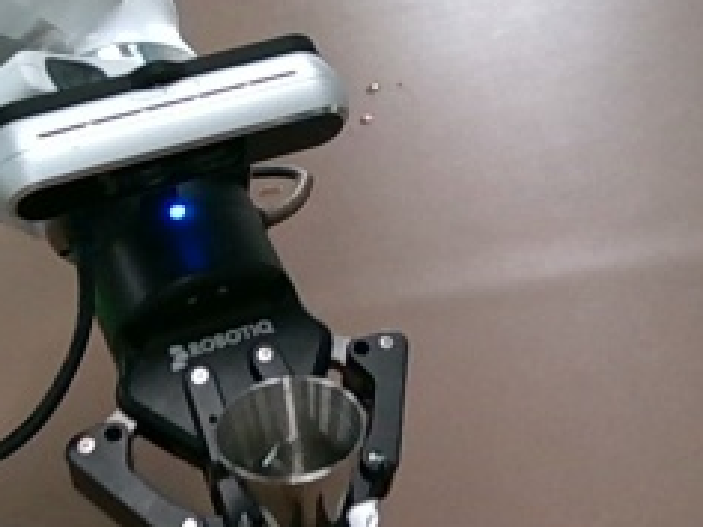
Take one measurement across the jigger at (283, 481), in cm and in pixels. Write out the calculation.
Physical size ≈ 3.5 cm
Endpoints: (225, 466), (343, 497)
Size in pixels = √((343 - 225)² + (497 - 466)²) = 122 px
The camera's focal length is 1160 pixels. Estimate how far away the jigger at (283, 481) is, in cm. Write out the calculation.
Distance = focal length × physical size / size in pixels = 1160 × 3.5 / 122 = 33.3 cm
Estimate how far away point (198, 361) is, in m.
0.35
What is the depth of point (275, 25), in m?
1.13
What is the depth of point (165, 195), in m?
0.36
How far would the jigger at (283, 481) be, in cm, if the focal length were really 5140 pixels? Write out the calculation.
Distance = focal length × physical size / size in pixels = 5140 × 3.5 / 122 = 147.5 cm
